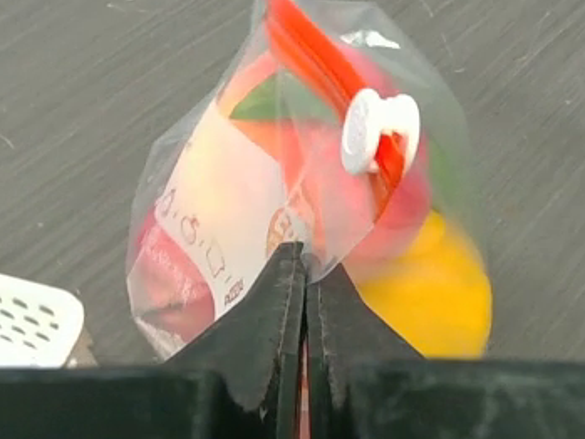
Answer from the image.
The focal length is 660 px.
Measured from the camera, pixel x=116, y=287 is 16.0 inches away.
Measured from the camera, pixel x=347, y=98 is 5.7 inches away.
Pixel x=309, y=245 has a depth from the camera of 5.6 inches.
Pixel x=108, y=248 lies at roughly 16.7 inches from the camera.
